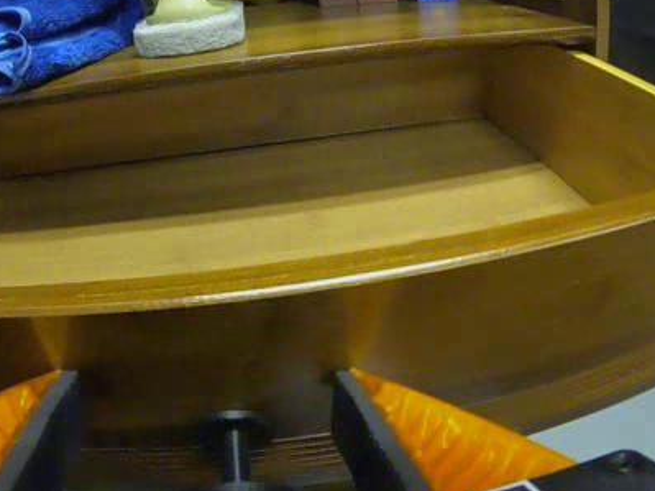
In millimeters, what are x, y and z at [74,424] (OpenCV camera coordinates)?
(-61, 56, 121)

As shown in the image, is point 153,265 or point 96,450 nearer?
point 96,450

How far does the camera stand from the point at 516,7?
0.386 metres

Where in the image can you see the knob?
(232, 463)

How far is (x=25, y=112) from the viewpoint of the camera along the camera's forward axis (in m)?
0.377

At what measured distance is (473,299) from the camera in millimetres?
138

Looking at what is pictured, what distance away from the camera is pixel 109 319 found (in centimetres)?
12.1

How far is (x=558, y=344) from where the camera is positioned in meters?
0.158

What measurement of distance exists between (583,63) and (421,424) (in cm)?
30.2

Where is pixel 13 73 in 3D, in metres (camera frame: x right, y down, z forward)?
(-0.172, -0.107, 0.247)

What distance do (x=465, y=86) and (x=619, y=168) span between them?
0.599ft

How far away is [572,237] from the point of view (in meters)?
0.135

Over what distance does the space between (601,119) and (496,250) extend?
246mm

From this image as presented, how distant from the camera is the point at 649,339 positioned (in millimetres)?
171

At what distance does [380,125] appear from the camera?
45.2 cm

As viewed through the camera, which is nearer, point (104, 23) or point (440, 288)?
point (440, 288)

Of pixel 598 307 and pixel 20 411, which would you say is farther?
pixel 598 307

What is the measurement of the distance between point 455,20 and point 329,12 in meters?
0.123
